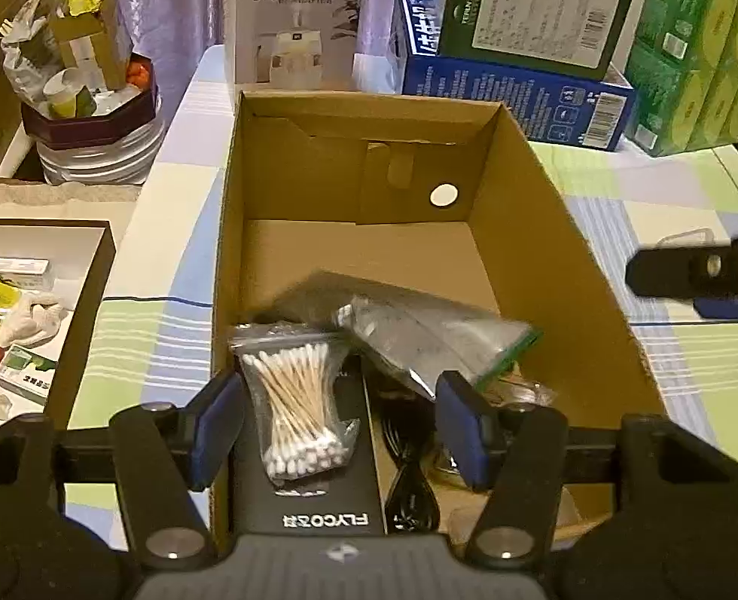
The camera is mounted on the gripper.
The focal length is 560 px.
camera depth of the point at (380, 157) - 44.4 cm
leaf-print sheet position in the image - not visible
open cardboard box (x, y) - (551, 250)
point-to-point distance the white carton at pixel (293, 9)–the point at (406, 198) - 23.1 cm
